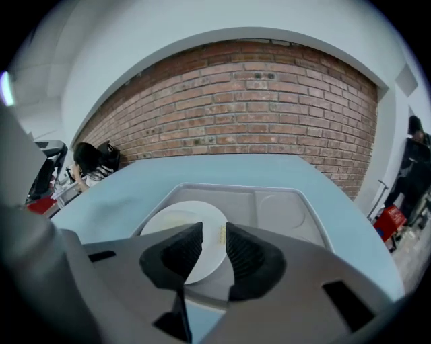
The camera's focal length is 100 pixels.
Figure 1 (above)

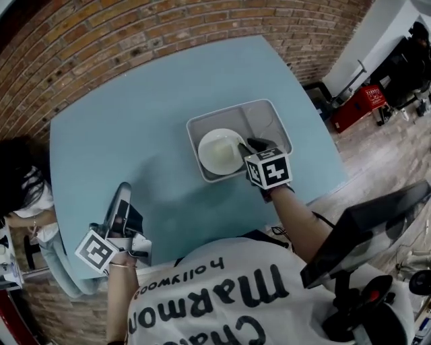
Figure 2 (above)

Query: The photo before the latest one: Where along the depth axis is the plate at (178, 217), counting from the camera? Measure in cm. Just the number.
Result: 19
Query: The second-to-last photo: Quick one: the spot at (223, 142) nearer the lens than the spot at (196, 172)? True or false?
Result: false
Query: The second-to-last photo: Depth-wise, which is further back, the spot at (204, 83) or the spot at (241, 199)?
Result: spot at (204, 83)
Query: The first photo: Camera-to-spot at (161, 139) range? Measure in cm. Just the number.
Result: 68
